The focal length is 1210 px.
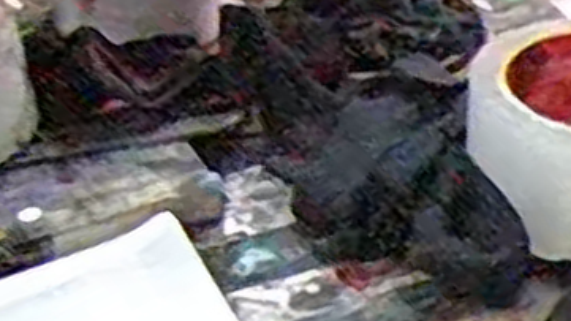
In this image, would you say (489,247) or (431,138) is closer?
(489,247)

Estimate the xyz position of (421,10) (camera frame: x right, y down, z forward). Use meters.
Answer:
(0.062, -0.069, 0.558)

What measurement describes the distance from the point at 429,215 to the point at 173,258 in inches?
3.72

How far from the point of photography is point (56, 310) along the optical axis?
0.416 m

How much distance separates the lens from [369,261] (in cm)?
43.0

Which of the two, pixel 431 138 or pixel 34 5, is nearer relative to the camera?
pixel 431 138

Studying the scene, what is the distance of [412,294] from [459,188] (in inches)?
2.03

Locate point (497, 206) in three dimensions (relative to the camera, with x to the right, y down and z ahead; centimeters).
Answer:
(7.7, 1.7, 43.7)

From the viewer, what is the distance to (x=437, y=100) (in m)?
0.483

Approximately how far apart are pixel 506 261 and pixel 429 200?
0.133ft

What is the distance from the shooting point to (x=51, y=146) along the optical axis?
1.527ft

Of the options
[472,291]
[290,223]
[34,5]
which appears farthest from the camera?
[34,5]

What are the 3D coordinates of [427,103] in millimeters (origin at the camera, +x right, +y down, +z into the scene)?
(57, -23, 482)

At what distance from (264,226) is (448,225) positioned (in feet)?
0.228

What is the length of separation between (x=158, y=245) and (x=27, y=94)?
8.0 centimetres

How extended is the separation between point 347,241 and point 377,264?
1.8cm

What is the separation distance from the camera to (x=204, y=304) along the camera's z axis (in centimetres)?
41.2

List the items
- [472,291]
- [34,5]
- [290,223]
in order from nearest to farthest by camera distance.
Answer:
[472,291] < [290,223] < [34,5]

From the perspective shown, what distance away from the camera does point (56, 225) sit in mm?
437

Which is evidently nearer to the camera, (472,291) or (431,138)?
(472,291)

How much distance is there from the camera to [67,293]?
42.0 cm

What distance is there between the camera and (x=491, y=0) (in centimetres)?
59.8

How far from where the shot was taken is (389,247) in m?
0.434
